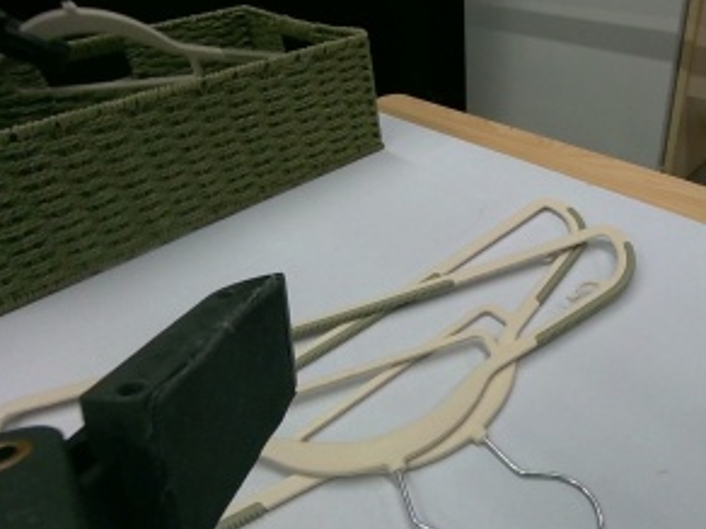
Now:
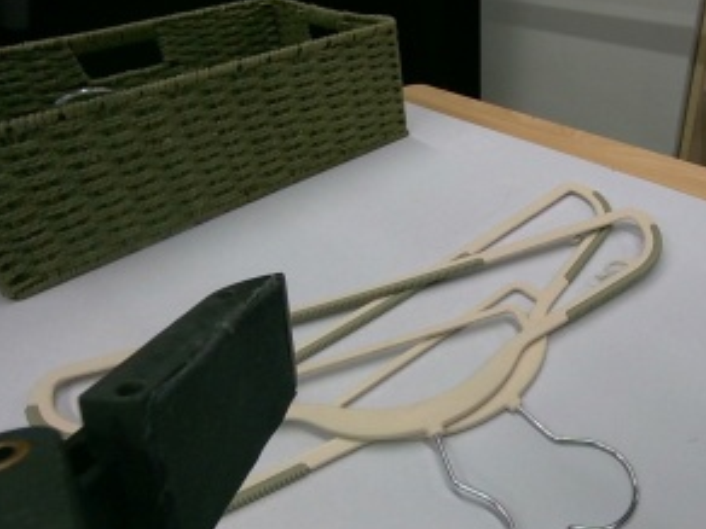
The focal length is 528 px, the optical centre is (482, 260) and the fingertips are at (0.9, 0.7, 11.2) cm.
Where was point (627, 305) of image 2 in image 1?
[599, 328]
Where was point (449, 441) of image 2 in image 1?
[411, 477]
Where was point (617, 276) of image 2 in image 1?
[589, 298]
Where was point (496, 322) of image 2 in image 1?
[464, 347]
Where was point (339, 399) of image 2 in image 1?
[299, 433]
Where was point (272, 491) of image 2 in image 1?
out of view
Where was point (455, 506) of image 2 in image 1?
out of view
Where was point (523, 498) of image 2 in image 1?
out of view
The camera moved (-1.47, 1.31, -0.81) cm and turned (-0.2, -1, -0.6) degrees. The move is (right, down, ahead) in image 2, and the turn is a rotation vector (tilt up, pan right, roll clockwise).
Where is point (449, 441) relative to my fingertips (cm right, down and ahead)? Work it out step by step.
In image 1: (411, 477)
Lens distortion: small
Corrected for the turn = (411, 477) rotated by (0.2, 1, 0.6) degrees = (418, 474)
Parallax in y = 474 - 441 = 33 px
Pixels from centre = 474 - 260 = 214 px
Depth = (focal length * move down - pixels from centre * move ahead) / parallax = (528 * 1.31 - 214 * (-0.81)) / 33 = (691.68 - (-173.34)) / 33 = 865.02 / 33 = 26.2 cm
Right of the camera = (x - centre x) * depth / focal length = (449 - 482) * 26.2 / 528 = -1.6 cm
Down from the camera = (y - centre y) * depth / focal length = (441 - 260) * 26.2 / 528 = 9.0 cm
Offset = (right, down, depth) - fingertips = (-1.6, 9.0, 26.2) - (0.9, 0.7, 11.2) = (-2.5, 8.3, 15.0) cm
Would the fingertips close on that exact spot? no
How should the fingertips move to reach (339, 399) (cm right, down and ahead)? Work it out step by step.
In image 1: (299, 433)
Lens distortion: small
Corrected for the turn = (299, 433) rotated by (0.2, 1, 0.6) degrees = (308, 428)
Parallax in x = 308 - 339 = -31 px
Pixels from centre = 308 - 482 = -174 px
Depth = (focal length * move right - pixels from centre * move ahead) / parallax = (528 * (-1.47) - (-174) * (-0.81)) / (-31) = (-776.16 - 140.94) / (-31) = -917.1 / (-31) = 29.6 cm
Right of the camera = (x - centre x) * depth / focal length = (339 - 482) * 29.6 / 528 = -8.0 cm
Down from the camera = (y - centre y) * depth / focal length = (399 - 260) * 29.6 / 528 = 7.8 cm
Offset = (right, down, depth) - fingertips = (-8.0, 7.8, 29.6) - (0.9, 0.7, 11.2) = (-8.9, 7.1, 18.4) cm
Would the fingertips close on that exact spot? no
